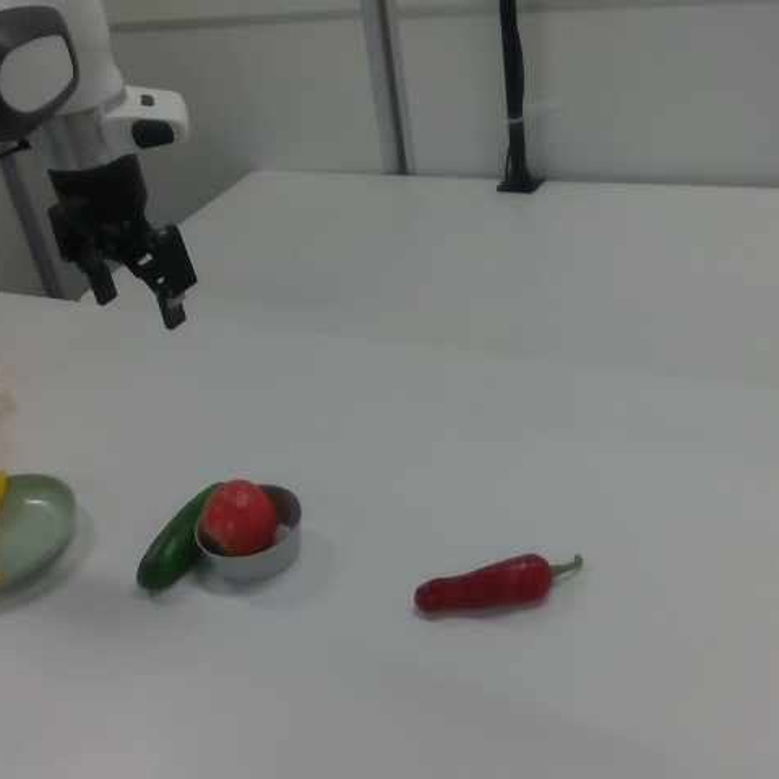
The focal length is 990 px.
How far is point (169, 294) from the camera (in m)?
0.89
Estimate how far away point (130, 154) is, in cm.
84.4
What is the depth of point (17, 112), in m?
0.70
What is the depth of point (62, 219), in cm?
90.7
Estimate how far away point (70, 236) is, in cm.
92.3
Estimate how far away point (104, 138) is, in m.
0.80
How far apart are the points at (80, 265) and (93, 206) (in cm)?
11.6
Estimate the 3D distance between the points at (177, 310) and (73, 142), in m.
0.18
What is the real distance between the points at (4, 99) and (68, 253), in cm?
26.2
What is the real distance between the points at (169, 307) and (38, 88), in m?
0.25
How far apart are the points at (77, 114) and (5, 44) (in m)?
0.10
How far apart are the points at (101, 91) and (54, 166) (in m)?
0.07
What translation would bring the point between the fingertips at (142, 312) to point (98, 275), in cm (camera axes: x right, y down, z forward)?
-4.2, -3.6, 0.0
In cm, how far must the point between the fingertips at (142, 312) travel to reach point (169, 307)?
5.7
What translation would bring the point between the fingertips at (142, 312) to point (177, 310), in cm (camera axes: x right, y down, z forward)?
4.3, 0.2, -4.1
